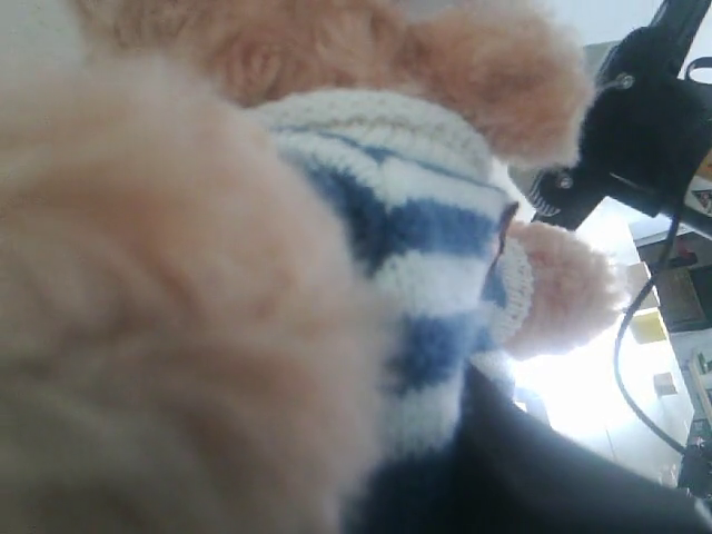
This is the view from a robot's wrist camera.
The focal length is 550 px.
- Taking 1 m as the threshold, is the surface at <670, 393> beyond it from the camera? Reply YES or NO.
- YES.
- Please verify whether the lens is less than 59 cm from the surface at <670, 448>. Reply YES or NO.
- NO.
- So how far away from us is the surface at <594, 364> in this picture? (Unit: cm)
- About 87.9 cm.
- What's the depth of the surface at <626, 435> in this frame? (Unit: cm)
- About 88.8 cm.
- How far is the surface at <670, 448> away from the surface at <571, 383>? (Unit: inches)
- About 22.9 in.
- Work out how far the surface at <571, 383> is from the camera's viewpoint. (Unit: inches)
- About 29.3 in.
